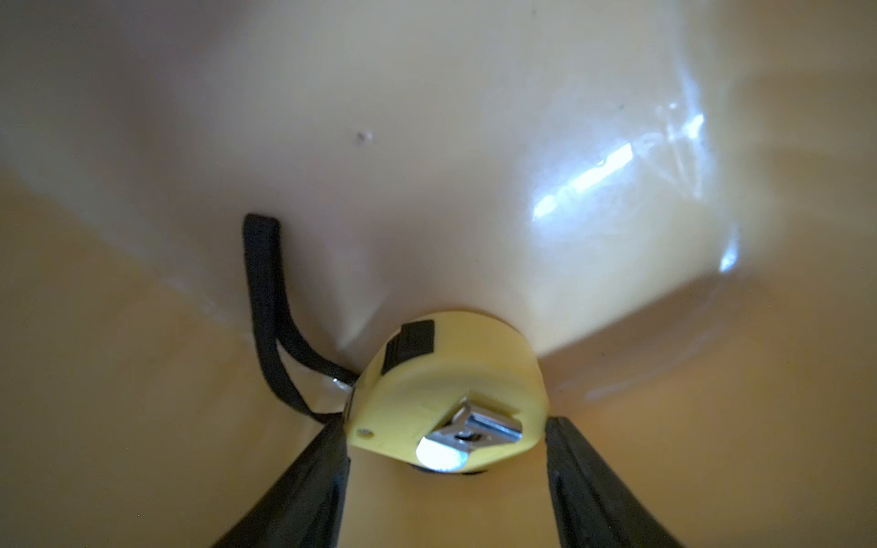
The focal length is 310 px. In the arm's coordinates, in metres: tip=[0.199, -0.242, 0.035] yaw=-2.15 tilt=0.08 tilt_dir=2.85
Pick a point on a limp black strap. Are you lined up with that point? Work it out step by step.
Limp black strap: at (275, 328)
Going straight down, the gripper lands at: (442, 438)
Offset right in the picture ≈ -0.050 m
Offset up in the picture ≈ 0.029 m
Picture right, in the arm's axes = (cos(yaw), sin(yaw)) = (cos(-2.15), sin(-2.15)) = (-0.547, -0.837)
Picture up, in the arm's axes = (-sin(yaw), cos(yaw)) = (0.837, -0.547)
Move = offset right * picture right + offset up * picture up = -0.050 * (-0.547, -0.837) + 0.029 * (0.837, -0.547) = (0.052, 0.026) m
Target = tip + move = (0.199, -0.242) + (0.052, 0.026) = (0.251, -0.216) m
Distance to move = sqrt(0.052^2 + 0.026^2) = 0.058 m
Lined up (within 0.02 m)? 0.058 >= 0.02, so no
